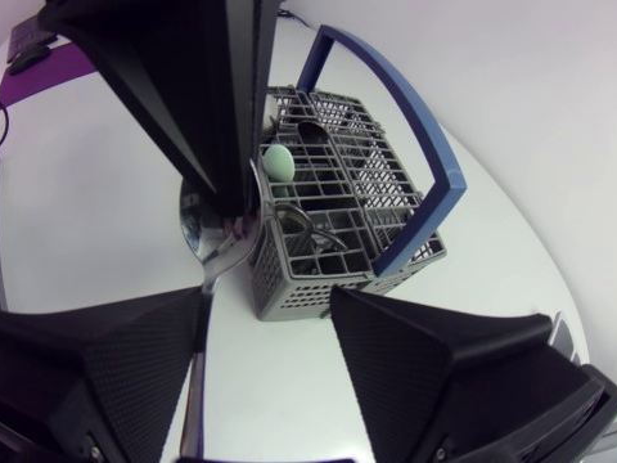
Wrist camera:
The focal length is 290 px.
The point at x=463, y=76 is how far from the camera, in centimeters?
55.1 centimeters from the camera.

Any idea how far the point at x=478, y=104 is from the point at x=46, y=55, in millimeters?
Looks like 1044 millimeters.

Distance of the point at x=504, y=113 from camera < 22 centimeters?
No

